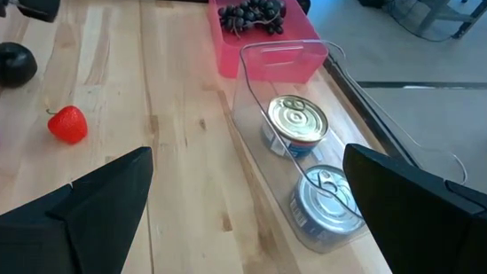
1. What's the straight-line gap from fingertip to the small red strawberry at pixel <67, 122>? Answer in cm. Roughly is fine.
Roughly 30 centimeters.
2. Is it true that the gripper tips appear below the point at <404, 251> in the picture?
No.
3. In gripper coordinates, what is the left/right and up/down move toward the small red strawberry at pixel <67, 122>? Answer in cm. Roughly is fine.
Left by 20 centimeters; down by 7 centimeters.
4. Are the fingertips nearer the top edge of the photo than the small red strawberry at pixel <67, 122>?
No.
